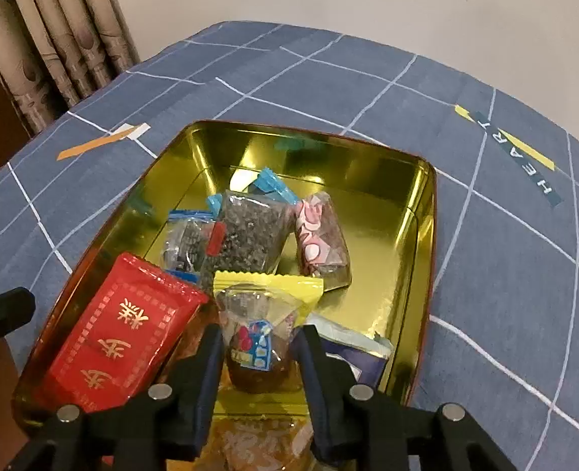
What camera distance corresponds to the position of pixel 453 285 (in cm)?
18.0

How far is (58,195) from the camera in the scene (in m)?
0.255

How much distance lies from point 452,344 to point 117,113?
427mm

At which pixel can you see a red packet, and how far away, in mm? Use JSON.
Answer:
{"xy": [124, 336], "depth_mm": 134}

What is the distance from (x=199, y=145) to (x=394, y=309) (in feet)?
0.589

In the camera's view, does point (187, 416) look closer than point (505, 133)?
Yes

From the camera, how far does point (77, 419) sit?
2.10 inches

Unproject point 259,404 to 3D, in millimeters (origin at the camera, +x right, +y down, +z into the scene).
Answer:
(-10, 63, 104)

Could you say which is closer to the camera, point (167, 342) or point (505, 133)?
point (167, 342)

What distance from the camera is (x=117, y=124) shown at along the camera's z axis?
1.045 feet

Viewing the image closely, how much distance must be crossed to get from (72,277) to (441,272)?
0.735 ft

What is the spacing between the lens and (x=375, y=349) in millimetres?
144

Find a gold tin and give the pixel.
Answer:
(417,225)

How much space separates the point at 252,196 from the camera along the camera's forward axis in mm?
168

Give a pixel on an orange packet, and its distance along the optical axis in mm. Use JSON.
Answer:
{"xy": [250, 462], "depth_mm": 93}

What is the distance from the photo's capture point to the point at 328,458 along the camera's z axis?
0.063 metres

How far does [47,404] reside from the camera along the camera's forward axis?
109mm

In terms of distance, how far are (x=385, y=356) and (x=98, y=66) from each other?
1066mm

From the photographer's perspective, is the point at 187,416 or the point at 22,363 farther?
the point at 22,363

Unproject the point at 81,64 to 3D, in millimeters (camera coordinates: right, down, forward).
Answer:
(-628, -549, 696)

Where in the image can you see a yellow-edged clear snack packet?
(265, 311)
